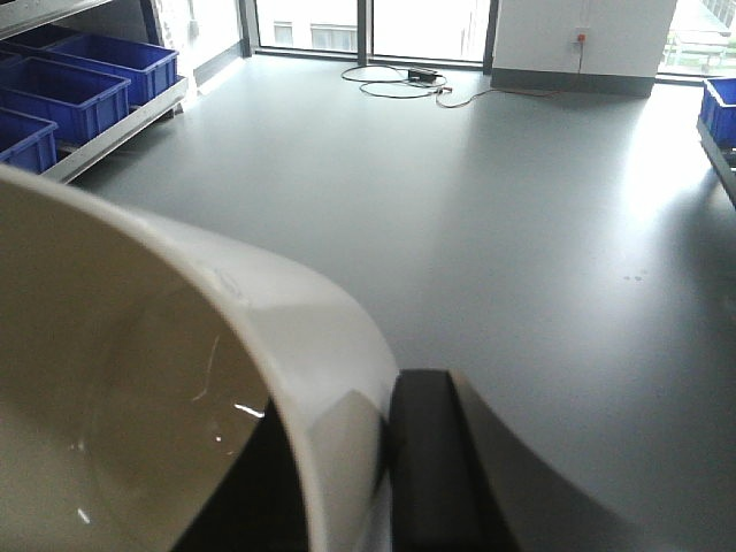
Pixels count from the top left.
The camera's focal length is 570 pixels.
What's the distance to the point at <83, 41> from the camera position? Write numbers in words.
Two hundred seventy-four centimetres.
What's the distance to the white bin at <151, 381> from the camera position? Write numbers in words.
Seventeen centimetres.
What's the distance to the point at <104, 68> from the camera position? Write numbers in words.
Two hundred forty-four centimetres.
